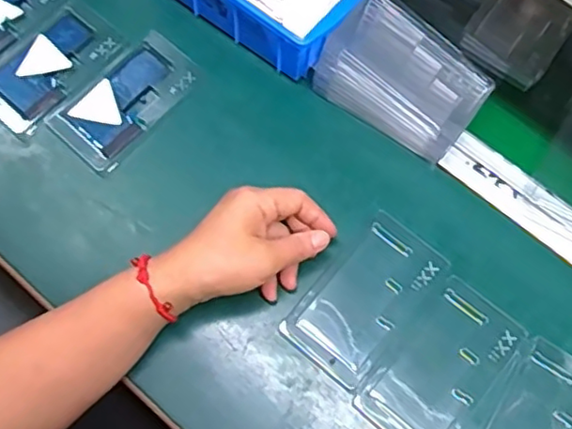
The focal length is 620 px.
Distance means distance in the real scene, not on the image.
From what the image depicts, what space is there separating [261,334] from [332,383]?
0.06 metres

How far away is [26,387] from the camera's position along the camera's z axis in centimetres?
41.3

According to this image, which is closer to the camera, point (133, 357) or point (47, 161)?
point (133, 357)

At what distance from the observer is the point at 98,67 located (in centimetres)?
54.5

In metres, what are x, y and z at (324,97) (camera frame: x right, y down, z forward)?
(0.034, -0.102, 0.538)

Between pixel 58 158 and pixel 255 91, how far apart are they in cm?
17.5

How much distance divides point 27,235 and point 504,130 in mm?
411

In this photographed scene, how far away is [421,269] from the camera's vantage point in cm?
48.0

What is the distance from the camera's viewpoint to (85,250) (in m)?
0.49

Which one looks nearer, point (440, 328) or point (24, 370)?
point (24, 370)

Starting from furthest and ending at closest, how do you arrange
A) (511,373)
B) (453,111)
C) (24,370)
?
(453,111)
(511,373)
(24,370)

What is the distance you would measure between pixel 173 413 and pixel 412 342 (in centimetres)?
18.7

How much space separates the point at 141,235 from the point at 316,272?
0.14m

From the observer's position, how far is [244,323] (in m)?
0.47

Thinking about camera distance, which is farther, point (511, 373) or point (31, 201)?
point (31, 201)

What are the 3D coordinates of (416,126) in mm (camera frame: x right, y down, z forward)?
(106, -72, 503)

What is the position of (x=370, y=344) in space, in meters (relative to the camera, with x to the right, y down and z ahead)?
(0.065, 0.100, 0.468)

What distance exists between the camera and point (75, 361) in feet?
1.38

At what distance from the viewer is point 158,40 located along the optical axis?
0.56 m

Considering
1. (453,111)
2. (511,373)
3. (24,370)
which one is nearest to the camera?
(24,370)

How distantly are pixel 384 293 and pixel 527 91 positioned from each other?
0.732 feet

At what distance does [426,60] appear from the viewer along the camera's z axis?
0.51 meters

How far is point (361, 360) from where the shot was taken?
0.46 m
